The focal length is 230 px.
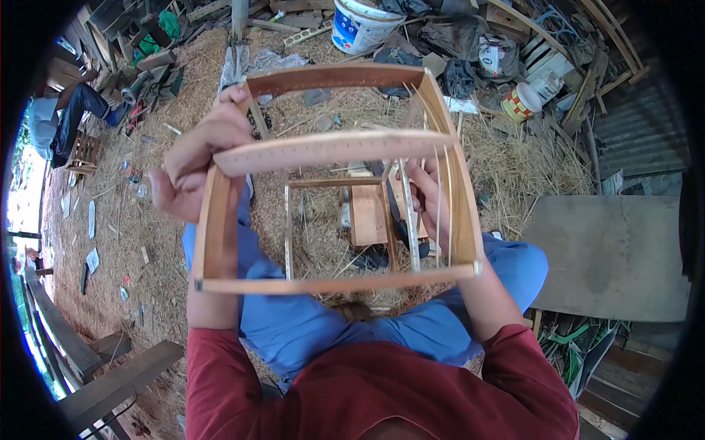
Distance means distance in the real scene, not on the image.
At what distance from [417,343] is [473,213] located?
378 millimetres

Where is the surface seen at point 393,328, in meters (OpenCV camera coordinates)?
(0.089, 0.235, 0.459)

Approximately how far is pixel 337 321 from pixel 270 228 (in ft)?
1.541

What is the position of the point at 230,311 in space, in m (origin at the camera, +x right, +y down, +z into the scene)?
(-0.184, 0.132, 0.283)

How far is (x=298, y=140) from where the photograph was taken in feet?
0.507

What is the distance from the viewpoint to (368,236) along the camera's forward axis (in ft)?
1.965

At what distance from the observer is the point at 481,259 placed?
5.67 inches

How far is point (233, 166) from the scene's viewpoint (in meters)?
0.160

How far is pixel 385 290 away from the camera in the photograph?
829 mm

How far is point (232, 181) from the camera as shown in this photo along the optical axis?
18.9cm

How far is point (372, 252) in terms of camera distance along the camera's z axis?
784mm

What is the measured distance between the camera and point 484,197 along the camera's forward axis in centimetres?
88.1

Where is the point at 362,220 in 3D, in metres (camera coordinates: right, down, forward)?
(0.023, -0.007, 0.589)

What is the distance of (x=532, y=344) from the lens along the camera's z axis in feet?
0.725

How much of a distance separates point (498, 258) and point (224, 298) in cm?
53.6
